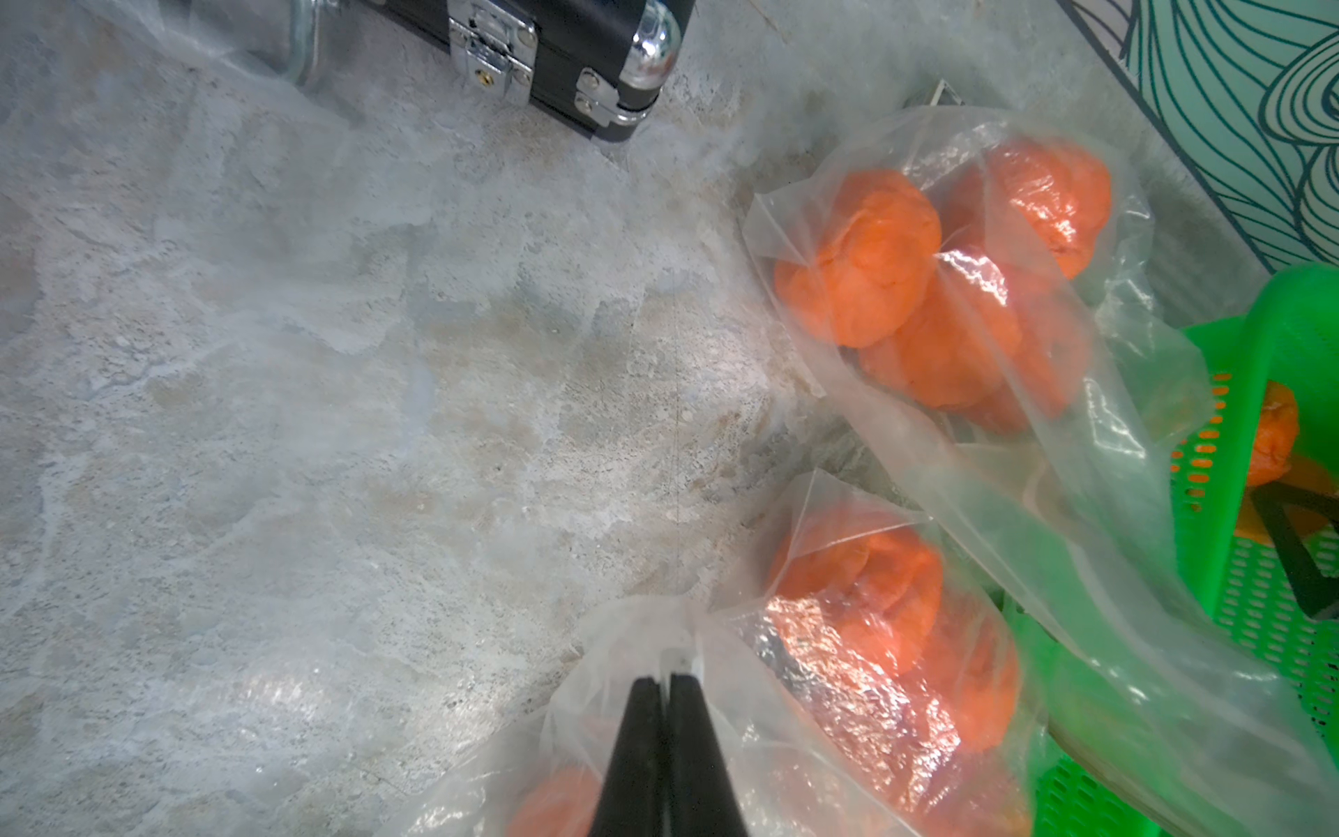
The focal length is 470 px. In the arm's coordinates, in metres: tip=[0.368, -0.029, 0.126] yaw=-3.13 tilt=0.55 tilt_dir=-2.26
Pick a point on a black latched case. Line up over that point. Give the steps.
Black latched case: at (574, 36)
Going straight down, the gripper lands at: (564, 536)
Offset right in the image ~ -0.005 m (as if seen from straight overhead; perspective puts the point's pixel right of the landing spot)
Offset up in the image ~ 0.155 m
Image right, in the arm's axes = (cos(yaw), sin(yaw)) = (cos(-3.13), sin(-3.13)) = (-1.000, -0.012)
Image up, in the arm's axes = (-sin(yaw), cos(yaw)) = (0.012, -1.000)
Move = offset right * image right + offset up * image up = -0.005 * (-1.000, -0.012) + 0.155 * (0.012, -1.000) = (0.007, -0.155) m
New position = tip + move = (0.368, -0.029) + (0.007, -0.155) = (0.375, -0.184) m
Length of the move = sqrt(0.007**2 + (-0.155)**2) = 0.155 m
Lined up already (within 0.02 m)? 0.155 >= 0.02, so no
